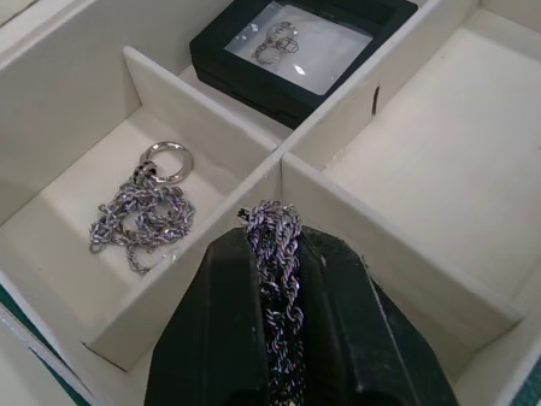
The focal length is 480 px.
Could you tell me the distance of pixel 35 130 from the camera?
16.0 cm

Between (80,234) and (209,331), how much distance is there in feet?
0.413

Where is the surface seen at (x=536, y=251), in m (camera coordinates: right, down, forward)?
(0.087, 0.016, 0.162)

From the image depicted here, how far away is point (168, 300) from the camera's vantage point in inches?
5.51

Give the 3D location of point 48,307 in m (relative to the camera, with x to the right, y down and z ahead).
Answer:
(-0.059, 0.028, 0.123)

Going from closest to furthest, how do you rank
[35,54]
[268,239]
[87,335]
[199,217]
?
[268,239] < [87,335] < [35,54] < [199,217]

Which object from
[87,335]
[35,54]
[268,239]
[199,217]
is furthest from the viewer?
[199,217]

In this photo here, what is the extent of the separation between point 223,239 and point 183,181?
9.7 centimetres

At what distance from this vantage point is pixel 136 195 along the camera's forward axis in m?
0.177

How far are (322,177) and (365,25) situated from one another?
3.80 inches

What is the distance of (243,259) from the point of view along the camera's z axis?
0.248ft

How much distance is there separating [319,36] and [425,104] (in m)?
0.053

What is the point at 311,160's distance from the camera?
0.165 metres

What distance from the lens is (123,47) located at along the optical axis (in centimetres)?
17.0

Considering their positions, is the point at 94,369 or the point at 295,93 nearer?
the point at 94,369

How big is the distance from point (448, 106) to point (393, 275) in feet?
0.275

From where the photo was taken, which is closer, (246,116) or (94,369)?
(94,369)

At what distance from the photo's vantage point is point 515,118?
188 mm

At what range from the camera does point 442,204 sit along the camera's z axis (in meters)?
0.172

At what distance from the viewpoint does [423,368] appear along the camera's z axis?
0.064m

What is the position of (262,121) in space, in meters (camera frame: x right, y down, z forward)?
(-0.004, -0.033, 0.192)

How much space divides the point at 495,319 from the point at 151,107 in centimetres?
14.0

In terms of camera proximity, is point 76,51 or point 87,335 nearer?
point 87,335
